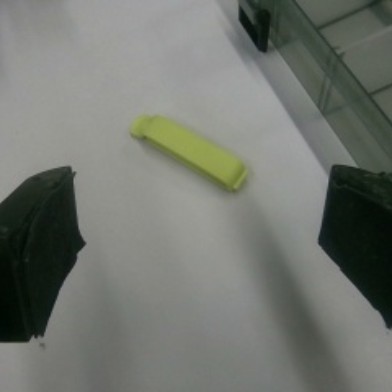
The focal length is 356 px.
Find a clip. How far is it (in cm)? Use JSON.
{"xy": [190, 152], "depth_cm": 16.6}
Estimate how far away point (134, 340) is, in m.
0.150
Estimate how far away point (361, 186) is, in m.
0.084
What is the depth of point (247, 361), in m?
0.138
